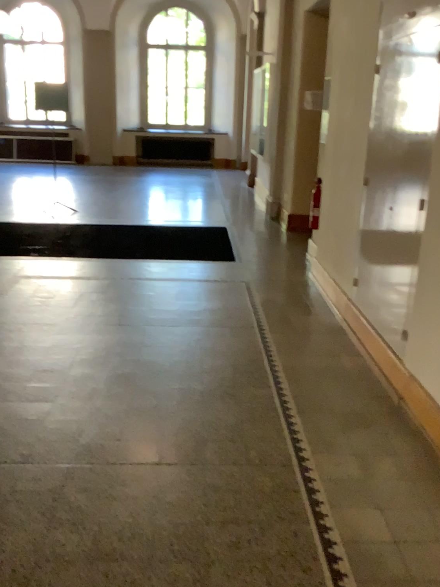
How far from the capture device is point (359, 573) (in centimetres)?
216

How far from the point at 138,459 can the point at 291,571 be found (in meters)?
0.92

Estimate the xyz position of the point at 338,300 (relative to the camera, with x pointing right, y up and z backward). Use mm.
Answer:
(900, -52, -4725)

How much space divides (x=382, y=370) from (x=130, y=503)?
1.78 meters

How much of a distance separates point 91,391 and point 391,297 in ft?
5.77

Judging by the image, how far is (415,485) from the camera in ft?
8.77

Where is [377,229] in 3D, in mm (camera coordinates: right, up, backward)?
(960, 390, -3813)

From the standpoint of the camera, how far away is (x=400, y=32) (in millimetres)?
3455

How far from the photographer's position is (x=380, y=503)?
254 centimetres

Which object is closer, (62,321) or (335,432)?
(335,432)

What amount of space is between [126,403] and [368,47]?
2.80m

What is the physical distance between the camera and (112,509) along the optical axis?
2451 millimetres

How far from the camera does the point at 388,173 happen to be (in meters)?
3.65

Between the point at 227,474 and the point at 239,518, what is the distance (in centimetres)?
31

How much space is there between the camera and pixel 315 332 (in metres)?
4.47

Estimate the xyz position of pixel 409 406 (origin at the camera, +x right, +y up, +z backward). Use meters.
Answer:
(0.97, -0.58, -3.20)

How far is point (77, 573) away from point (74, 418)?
43.5 inches

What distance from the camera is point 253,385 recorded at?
3.60 meters

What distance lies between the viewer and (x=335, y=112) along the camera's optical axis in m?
4.67
